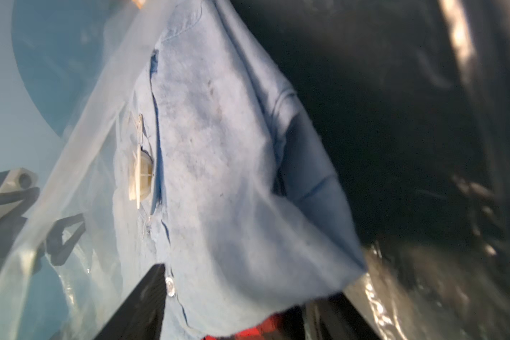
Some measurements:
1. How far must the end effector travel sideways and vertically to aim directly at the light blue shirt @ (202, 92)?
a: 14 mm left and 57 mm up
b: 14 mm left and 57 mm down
a
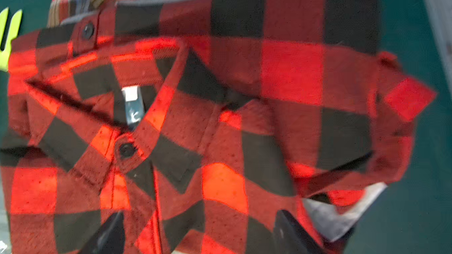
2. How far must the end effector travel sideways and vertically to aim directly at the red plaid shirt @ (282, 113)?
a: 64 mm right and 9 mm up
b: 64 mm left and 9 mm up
a
